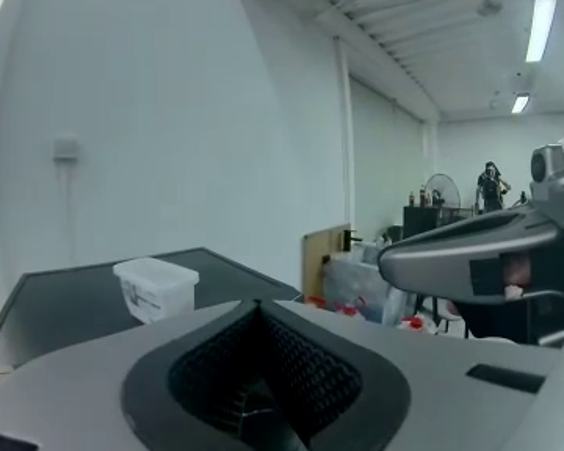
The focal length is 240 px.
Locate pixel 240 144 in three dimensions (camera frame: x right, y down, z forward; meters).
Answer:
(-0.226, -0.441, 1.227)

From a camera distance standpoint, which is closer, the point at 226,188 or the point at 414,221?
the point at 226,188

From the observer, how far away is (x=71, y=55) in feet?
1.885

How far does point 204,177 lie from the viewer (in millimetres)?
1114

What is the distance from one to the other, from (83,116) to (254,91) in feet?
3.029

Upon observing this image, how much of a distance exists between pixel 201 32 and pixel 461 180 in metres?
5.359

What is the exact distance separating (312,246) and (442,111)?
4.921 m

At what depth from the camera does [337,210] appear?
78.23 inches

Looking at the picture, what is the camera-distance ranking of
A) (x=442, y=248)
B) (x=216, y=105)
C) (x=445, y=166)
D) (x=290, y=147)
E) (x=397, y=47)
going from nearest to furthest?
(x=442, y=248) → (x=216, y=105) → (x=290, y=147) → (x=397, y=47) → (x=445, y=166)

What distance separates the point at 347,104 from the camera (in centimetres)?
186.2

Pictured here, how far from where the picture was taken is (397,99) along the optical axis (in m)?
3.143

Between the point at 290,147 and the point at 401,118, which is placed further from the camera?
the point at 401,118

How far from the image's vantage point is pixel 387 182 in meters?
2.993

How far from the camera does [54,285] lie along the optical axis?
0.446m

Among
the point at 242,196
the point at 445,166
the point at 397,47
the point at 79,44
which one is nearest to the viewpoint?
the point at 79,44

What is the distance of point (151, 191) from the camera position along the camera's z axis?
942 mm

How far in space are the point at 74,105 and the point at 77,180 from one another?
0.308 meters

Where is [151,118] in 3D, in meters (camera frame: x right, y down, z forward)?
(-0.580, -0.464, 0.876)

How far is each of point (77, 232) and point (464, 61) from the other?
420.7 cm

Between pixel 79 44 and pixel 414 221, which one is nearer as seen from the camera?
pixel 79 44

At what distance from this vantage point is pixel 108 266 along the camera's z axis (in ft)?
2.019

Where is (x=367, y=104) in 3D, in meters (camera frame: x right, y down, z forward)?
(1.043, -1.399, 2.497)

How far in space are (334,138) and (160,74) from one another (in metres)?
1.406
